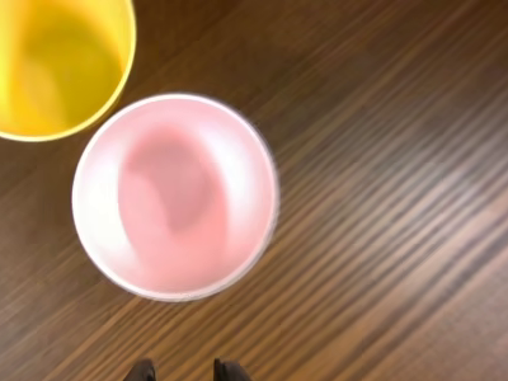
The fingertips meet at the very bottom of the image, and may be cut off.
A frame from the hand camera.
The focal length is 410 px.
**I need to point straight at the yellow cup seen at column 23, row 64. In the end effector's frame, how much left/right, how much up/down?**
left 3.6 inches, up 2.3 inches

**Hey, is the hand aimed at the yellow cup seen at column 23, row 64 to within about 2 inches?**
no

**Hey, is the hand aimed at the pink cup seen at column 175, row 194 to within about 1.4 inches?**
yes

